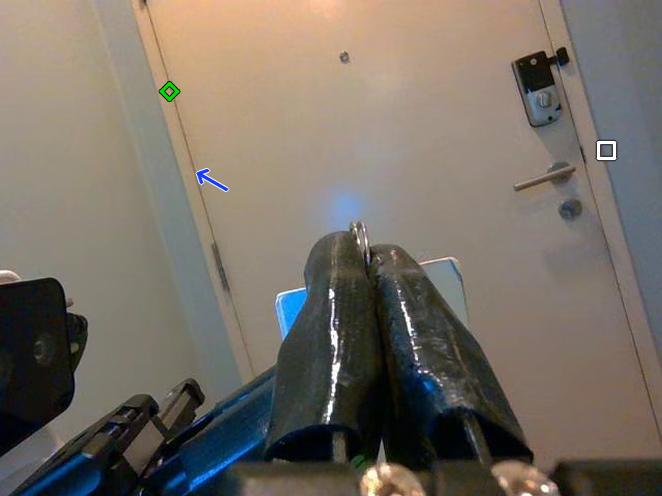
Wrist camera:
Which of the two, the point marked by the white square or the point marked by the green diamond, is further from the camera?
point marked by the green diamond
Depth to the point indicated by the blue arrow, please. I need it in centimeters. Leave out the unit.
105.7
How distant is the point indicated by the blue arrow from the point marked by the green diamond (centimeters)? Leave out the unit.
22.0
